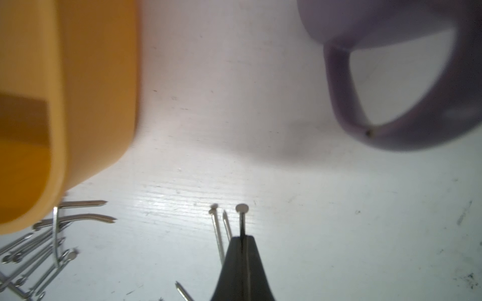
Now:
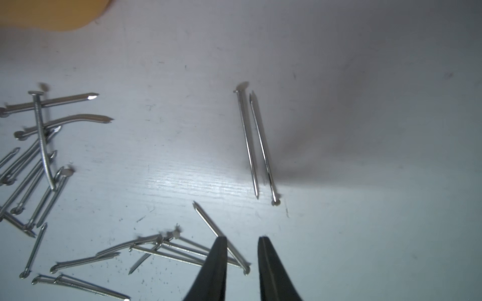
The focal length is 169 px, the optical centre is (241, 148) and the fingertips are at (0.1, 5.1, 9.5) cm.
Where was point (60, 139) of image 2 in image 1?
[70, 229]
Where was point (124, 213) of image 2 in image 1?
[116, 287]
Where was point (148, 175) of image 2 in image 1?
[141, 259]
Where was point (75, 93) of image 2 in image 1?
[88, 199]
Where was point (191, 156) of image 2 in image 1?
[177, 249]
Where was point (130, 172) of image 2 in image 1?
[126, 257]
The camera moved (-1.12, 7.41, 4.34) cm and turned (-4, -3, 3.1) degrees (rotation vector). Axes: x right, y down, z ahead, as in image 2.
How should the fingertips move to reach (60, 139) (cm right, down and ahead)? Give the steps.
Match in image 1: (70, 229)
Lens distortion: small, but non-square pixels can throw off triangulation
Depth by eye ≈ 12.7 cm
Right of the camera = (x − centre x) × depth ÷ focal length = (60 − 241) × 12.7 ÷ 169 = -13.6 cm
Down from the camera = (y − centre y) × depth ÷ focal length = (139 − 148) × 12.7 ÷ 169 = -0.7 cm
From the fingertips = (right, down, depth) − fingertips = (-13.6, -0.7, 12.7) − (0.1, 5.1, 9.5) = (-13.7, -5.8, 3.2) cm
Is that point where the fingertips would close? no
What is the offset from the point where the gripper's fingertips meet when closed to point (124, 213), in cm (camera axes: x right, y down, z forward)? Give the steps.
Match in image 1: (116, 287)
Lens distortion: small, but non-square pixels can throw off triangulation
Depth by eye ≈ 14.3 cm
Right of the camera ≈ -9.9 cm
Down from the camera ≈ 5.1 cm
From the fingertips = (right, down, depth) − fingertips = (-9.9, 5.1, 14.3) − (0.1, 5.1, 9.5) = (-10.0, 0.0, 4.8) cm
Is that point where the fingertips would close? no
